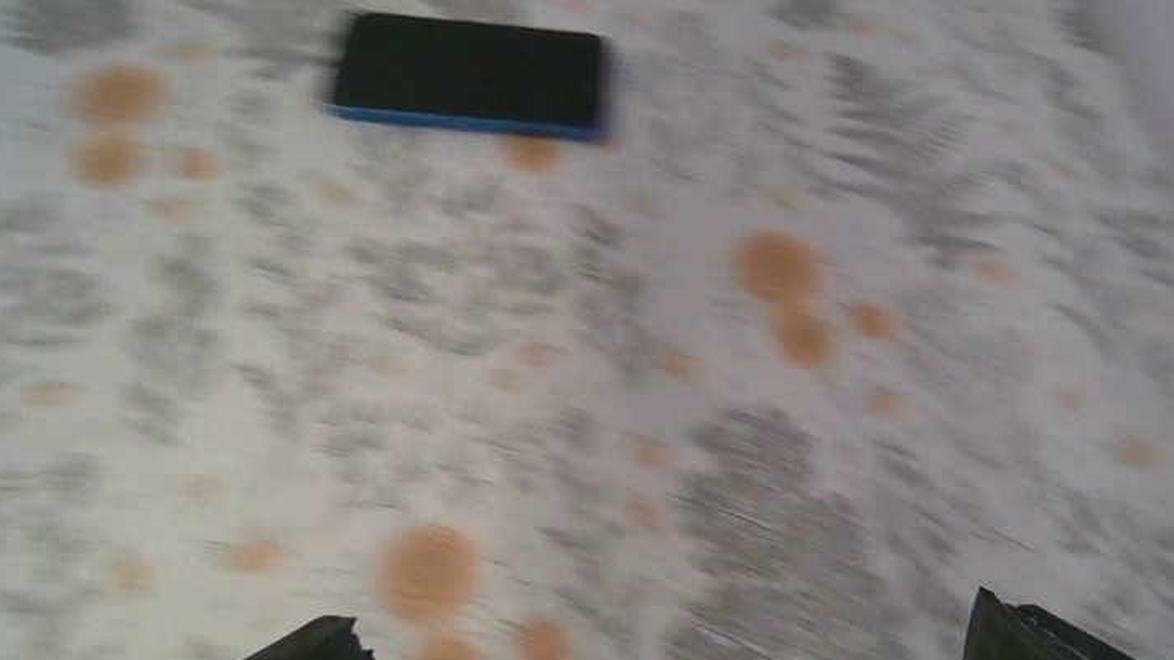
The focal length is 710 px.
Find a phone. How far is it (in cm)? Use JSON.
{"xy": [430, 73], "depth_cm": 37.3}
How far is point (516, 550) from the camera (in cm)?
29.5
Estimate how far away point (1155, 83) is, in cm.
44.2
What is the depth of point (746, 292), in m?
0.357
